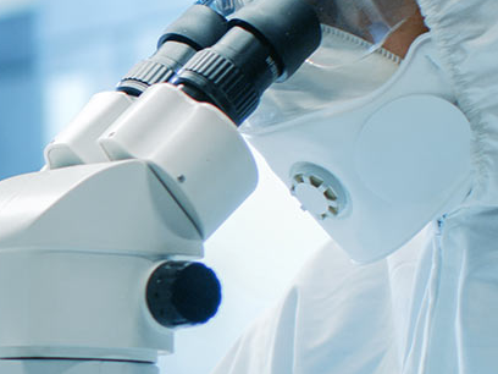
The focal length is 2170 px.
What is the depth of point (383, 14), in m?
1.227
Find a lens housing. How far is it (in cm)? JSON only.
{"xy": [253, 53], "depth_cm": 110.8}
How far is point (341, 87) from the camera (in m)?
1.226
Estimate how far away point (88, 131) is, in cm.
108.7
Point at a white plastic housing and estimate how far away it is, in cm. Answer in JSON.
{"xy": [66, 264], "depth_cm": 105.2}
